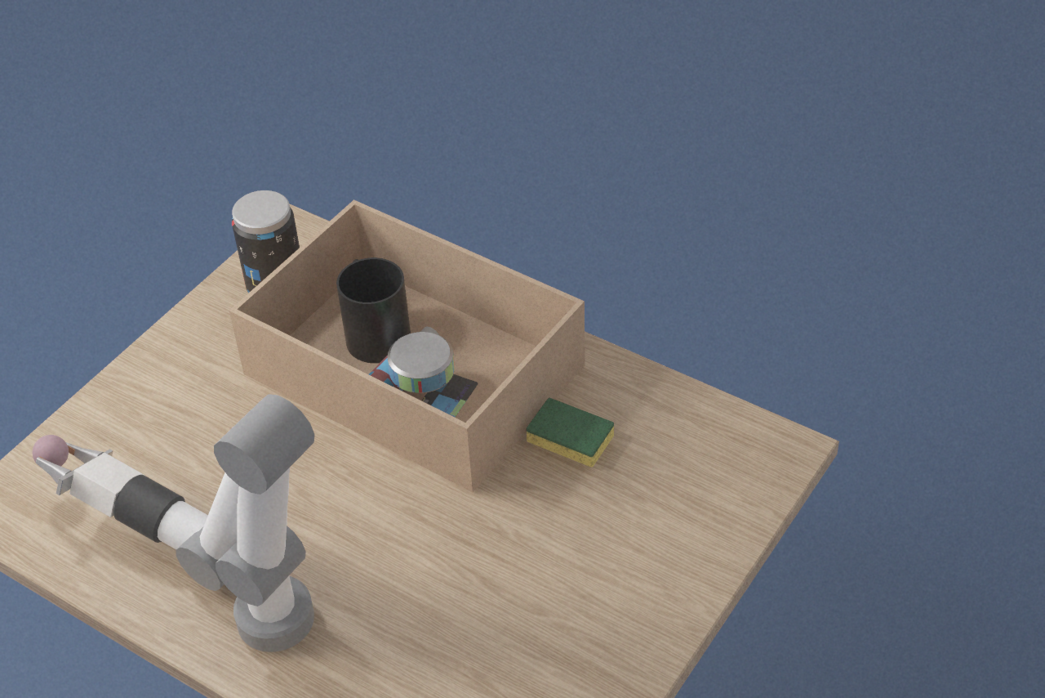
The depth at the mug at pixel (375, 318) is 2.09 m.
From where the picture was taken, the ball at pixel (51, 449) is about 1.92 m away.
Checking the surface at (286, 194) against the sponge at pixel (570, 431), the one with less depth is the sponge at pixel (570, 431).
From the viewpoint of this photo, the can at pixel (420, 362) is 2.03 m away.
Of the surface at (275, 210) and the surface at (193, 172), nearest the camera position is the surface at (275, 210).
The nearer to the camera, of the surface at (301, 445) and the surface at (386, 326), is the surface at (301, 445).
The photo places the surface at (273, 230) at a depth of 2.15 m.
